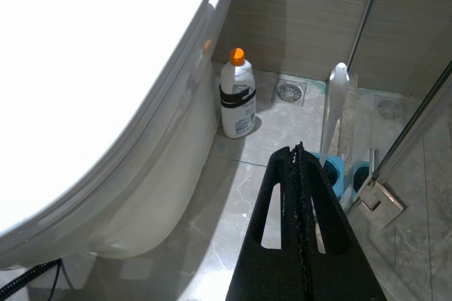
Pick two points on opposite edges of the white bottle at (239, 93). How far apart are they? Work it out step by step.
Real size ~ 8.5 cm
Edges: (219, 93), (255, 93)
Size in the image = 255 - 219 = 36 px
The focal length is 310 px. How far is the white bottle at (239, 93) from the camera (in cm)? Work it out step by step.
Distance = focal length * real size / size in the image = 310 * 8.5 / 36 = 73.2 cm
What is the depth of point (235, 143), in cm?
83.1
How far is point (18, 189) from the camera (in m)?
0.300
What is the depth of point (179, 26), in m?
0.430
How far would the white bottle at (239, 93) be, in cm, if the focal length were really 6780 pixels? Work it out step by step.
Distance = focal length * real size / size in the image = 6780 * 8.5 / 36 = 1600.8 cm
